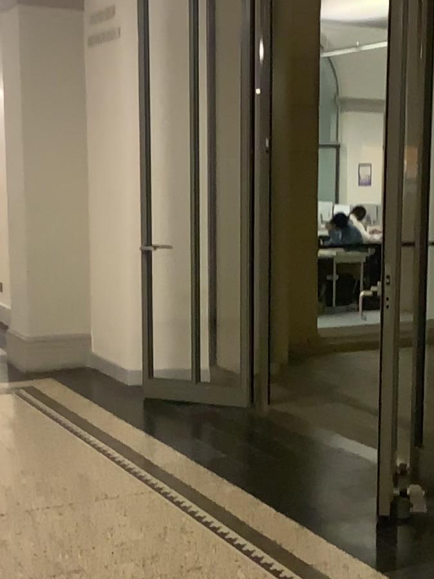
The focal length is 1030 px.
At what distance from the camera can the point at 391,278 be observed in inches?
174

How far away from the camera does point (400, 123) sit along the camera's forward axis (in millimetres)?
4379

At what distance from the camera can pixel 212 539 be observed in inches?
173

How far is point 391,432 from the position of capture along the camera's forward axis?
4499 millimetres

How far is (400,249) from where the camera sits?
4409 mm

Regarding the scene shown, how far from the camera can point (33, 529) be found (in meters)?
4.49
